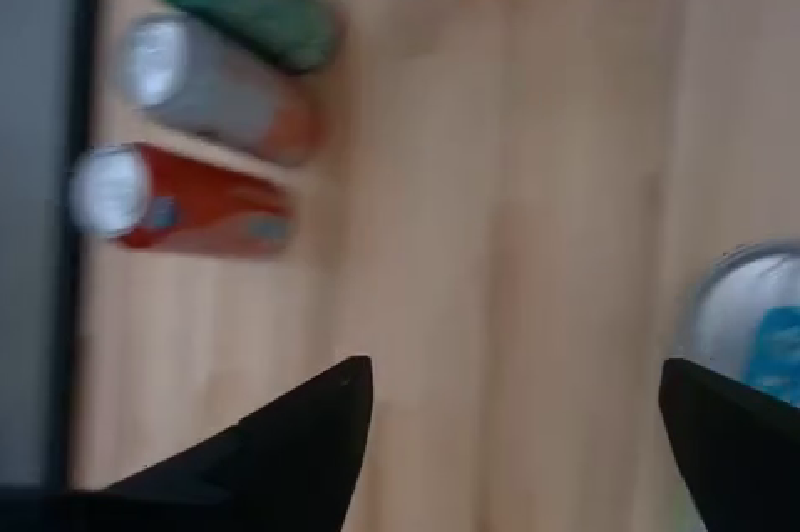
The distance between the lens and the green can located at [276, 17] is 34.0 centimeters.
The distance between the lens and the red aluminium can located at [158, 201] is 30.1 centimeters.
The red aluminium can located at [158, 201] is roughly 5.5 centimeters across.
